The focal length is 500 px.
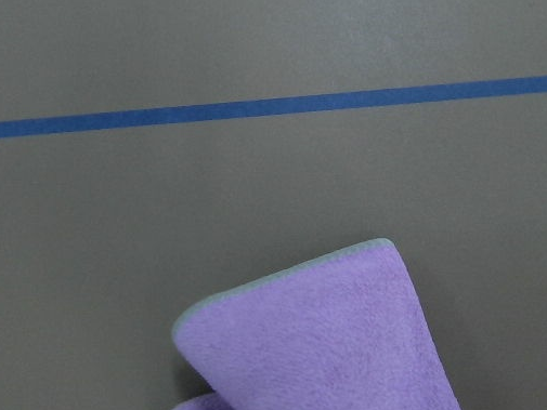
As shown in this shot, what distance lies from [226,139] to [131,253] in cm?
8.3

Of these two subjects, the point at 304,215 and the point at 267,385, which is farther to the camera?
the point at 304,215

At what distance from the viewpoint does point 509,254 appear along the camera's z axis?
0.876ft

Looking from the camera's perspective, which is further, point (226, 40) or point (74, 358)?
point (226, 40)

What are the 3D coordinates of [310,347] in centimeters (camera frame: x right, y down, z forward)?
(1.5, 5.8, 20.5)

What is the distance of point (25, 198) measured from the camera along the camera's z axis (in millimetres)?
293

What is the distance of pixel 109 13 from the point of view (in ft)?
1.018

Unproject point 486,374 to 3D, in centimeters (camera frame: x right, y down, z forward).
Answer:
(11.1, 8.8, 25.7)

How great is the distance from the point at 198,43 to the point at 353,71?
0.312ft

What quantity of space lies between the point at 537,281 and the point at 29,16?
33.6cm

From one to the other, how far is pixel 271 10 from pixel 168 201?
13.2 cm

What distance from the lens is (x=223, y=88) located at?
0.973 feet

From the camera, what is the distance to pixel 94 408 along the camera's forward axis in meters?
0.270

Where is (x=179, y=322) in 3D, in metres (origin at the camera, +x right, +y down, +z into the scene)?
(-0.045, 0.056, 0.244)

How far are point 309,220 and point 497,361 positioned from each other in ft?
0.405

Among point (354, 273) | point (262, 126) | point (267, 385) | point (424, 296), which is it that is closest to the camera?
point (267, 385)

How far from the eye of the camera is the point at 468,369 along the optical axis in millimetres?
259

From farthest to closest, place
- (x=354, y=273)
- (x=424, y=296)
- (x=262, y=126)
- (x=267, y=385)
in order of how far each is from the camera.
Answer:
(x=262, y=126) → (x=424, y=296) → (x=354, y=273) → (x=267, y=385)

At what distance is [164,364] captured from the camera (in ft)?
0.889

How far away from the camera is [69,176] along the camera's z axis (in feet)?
0.963

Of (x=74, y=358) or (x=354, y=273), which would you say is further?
(x=74, y=358)

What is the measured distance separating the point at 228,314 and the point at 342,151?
0.113 m

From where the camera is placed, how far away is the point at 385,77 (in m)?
0.290
